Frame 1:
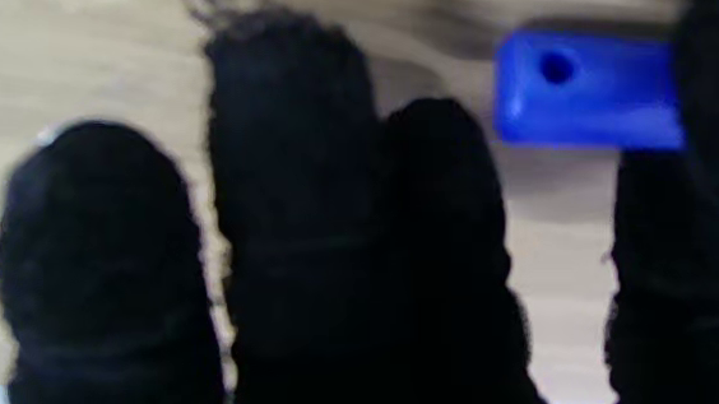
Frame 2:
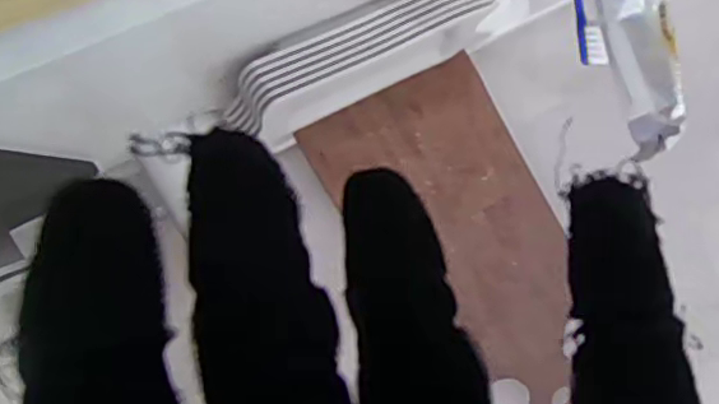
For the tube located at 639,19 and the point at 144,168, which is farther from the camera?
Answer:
The point at 144,168
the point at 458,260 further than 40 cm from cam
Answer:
Yep
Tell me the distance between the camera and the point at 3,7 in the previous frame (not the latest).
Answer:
9.3 cm
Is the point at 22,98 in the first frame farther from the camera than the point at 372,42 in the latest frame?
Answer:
Nope
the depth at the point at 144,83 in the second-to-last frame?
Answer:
10.8 cm
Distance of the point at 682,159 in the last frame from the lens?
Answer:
67.3 cm
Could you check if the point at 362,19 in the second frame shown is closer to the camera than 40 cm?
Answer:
Nope
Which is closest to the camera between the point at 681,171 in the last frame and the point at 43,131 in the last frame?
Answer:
The point at 43,131 in the last frame
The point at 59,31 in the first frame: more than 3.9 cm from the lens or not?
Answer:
Yep
